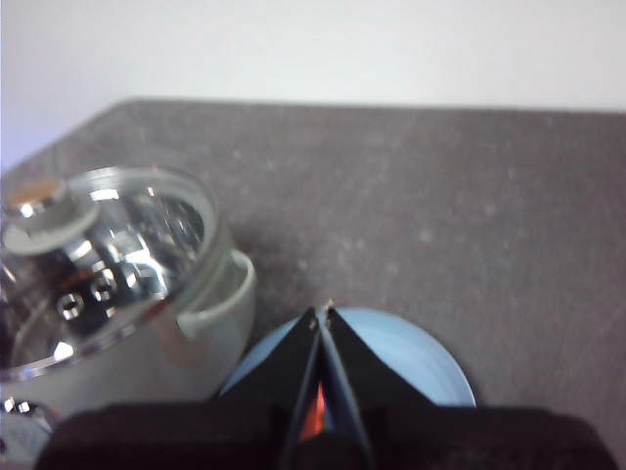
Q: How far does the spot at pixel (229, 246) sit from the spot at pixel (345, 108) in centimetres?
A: ~52.3 cm
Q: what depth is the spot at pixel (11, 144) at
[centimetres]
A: ~133.0 cm
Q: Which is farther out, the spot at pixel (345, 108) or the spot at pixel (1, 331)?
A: The spot at pixel (345, 108)
